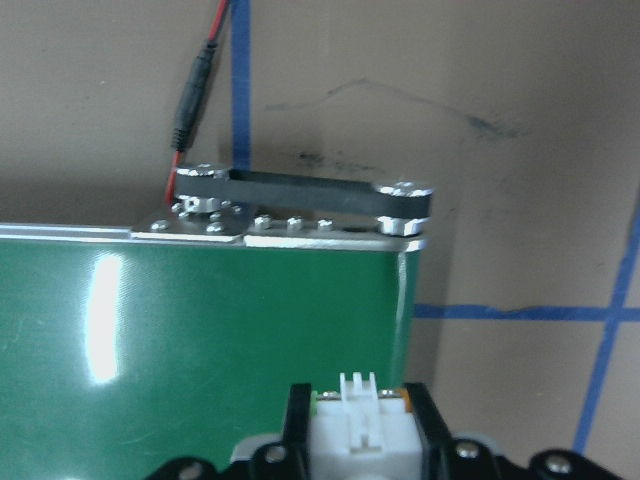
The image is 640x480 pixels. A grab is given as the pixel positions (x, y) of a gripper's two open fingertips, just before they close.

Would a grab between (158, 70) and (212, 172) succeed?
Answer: No

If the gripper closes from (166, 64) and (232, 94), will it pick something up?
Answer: Yes

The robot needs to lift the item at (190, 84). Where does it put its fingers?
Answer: [[163, 85], [223, 111]]

